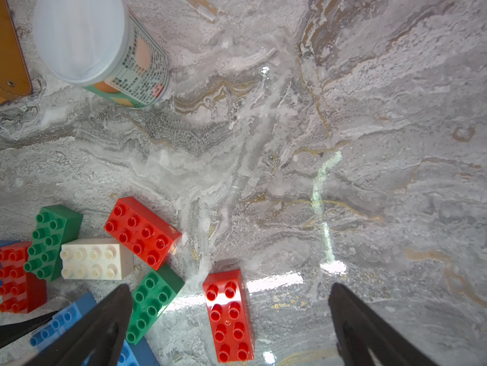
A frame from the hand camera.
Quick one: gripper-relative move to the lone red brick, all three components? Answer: 0.0 inches to the left / 3.2 inches down / 1.6 inches forward
